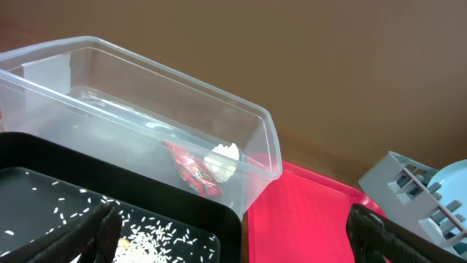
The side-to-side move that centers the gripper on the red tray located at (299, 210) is 10.8 centimetres right.
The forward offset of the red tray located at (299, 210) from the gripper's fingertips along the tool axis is 22.2 centimetres.
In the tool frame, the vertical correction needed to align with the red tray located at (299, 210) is 21.5 centimetres down.
